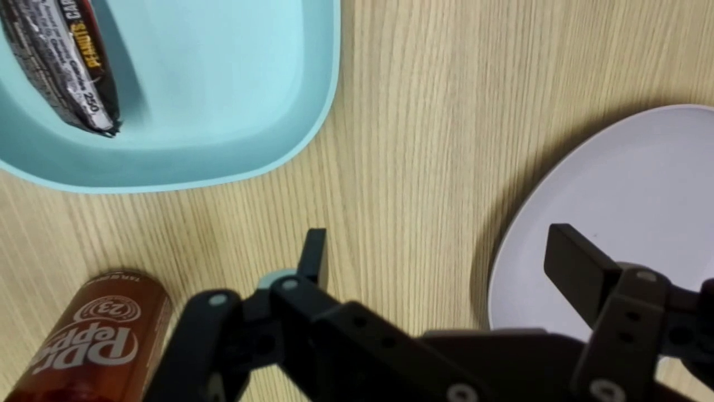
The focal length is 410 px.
Comparing the spot at pixel [512, 264] and the spot at pixel [632, 281], the more distant object is the spot at pixel [512, 264].
The distance separating the spot at pixel [400, 73] and the spot at pixel [512, 264] is roughly 0.17 m.
From the lens, the spot at pixel [354, 192] is about 0.27 m away.
Along the camera's viewing axis, the spot at pixel [654, 276] is 0.11 m out.
The spot at pixel [613, 84] has a depth from the camera of 0.29 m.
The depth of the spot at pixel [67, 373] is 0.18 m.
The range from the camera to the spot at pixel [400, 73] is 0.25 m.
The Euclidean distance from the spot at pixel [67, 373] to the spot at pixel [632, 281] measures 0.22 m.
